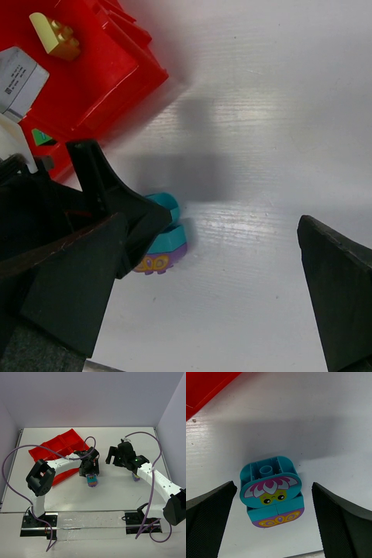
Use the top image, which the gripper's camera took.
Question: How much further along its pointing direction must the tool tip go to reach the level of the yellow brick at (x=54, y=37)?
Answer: 0.231m

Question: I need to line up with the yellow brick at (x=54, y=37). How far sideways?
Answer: left by 0.168m

